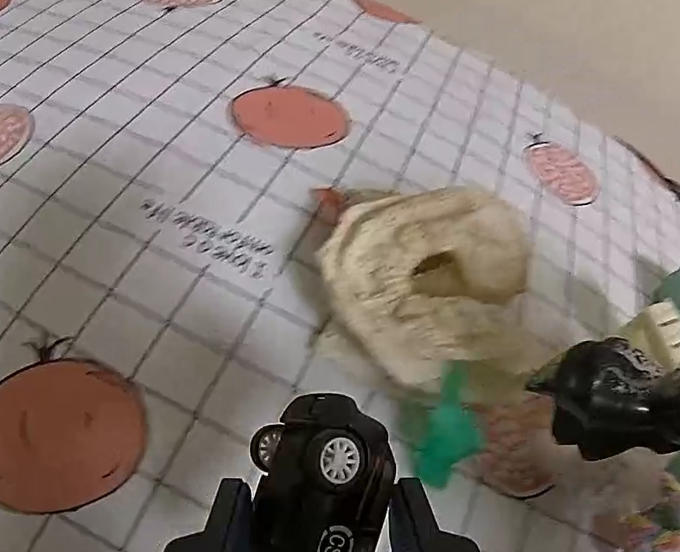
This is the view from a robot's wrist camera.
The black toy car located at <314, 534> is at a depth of 3.9 inches.
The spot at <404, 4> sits 19.1 inches from the camera.
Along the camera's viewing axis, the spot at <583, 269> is 11.9 inches out.
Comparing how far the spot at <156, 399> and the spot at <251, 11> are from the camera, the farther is the spot at <251, 11>.
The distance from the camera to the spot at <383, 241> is 8.2 inches.
